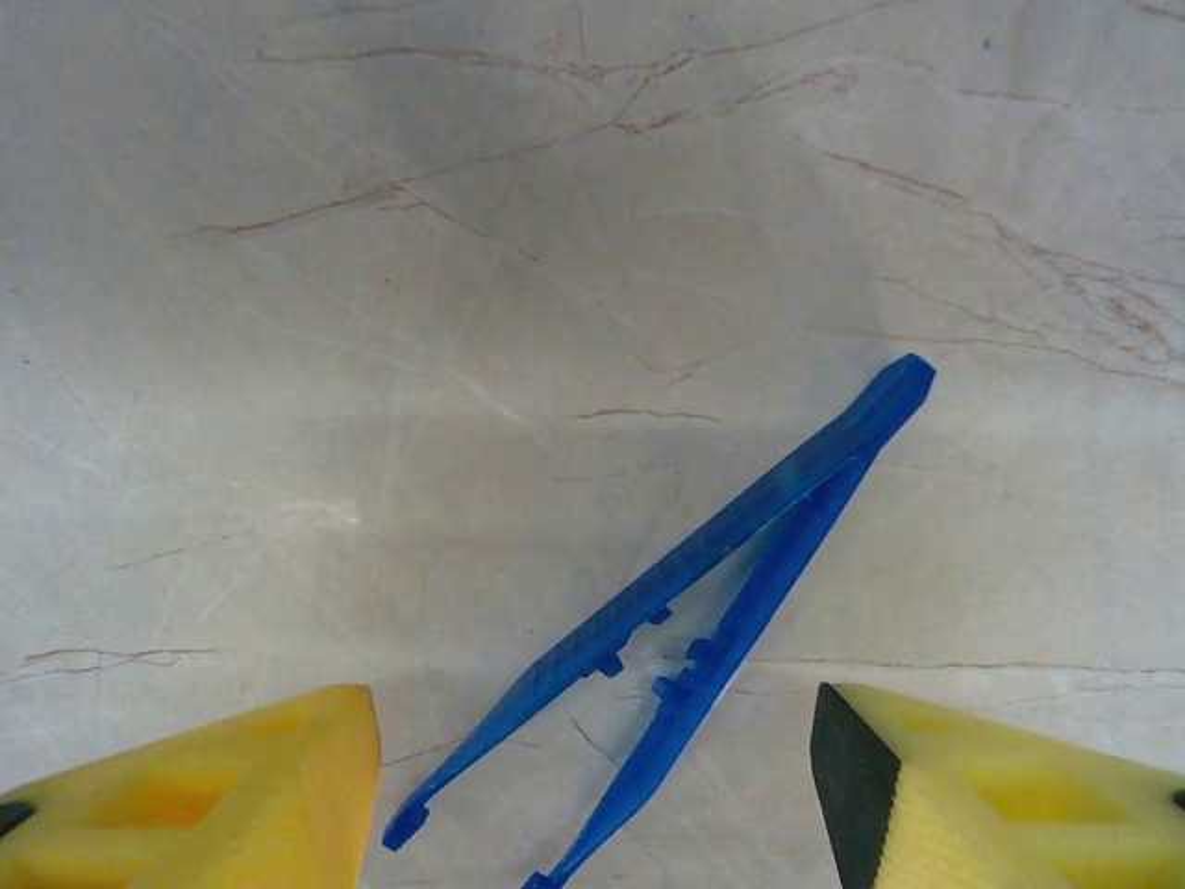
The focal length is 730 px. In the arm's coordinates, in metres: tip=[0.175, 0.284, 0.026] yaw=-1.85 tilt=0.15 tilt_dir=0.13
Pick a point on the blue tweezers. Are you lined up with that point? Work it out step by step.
Blue tweezers: pixel (808, 489)
Going straight down, the gripper lands at: (600, 662)
Error right in the picture ≈ 0.027 m
Error up in the picture ≈ 0.026 m
Picture right, in the arm's axes = (cos(yaw), sin(yaw)) = (cos(-1.85), sin(-1.85)) = (-0.276, -0.961)
Picture up, in the arm's axes = (-sin(yaw), cos(yaw)) = (0.961, -0.276)
Move = error right × picture right + error up × picture up = 0.027 × (-0.276, -0.961) + 0.026 × (0.961, -0.276) = (0.018, -0.033) m
Goal = tip + move = (0.175, 0.284) + (0.018, -0.033) = (0.193, 0.251) m
Distance to move = √(0.018² + (-0.033)²) = 0.038 m
Lined up (within 0.02 m)? 0.038 ≥ 0.02, so no
